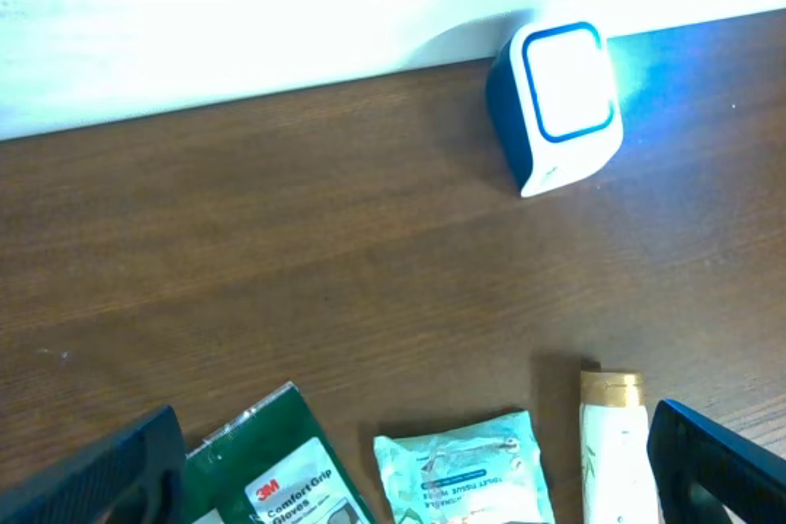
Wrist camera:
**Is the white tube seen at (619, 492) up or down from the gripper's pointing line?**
down

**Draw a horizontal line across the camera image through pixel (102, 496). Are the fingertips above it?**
yes

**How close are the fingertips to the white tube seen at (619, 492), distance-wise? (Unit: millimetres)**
approx. 332 millimetres

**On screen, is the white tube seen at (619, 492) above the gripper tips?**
no

